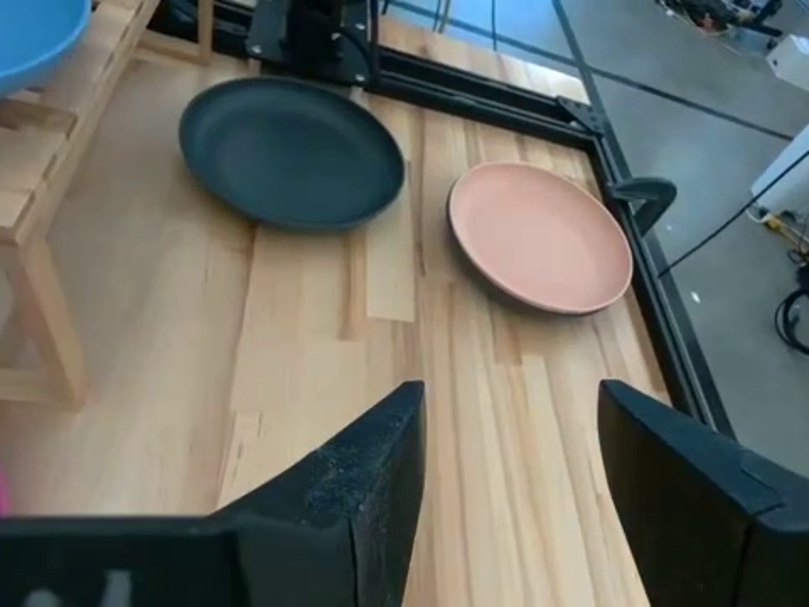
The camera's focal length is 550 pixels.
| axial distance tip to the blue plate at (x=4, y=41) | 17 centimetres. |
| the blue plate at (x=4, y=41) left/right of gripper | Left. |
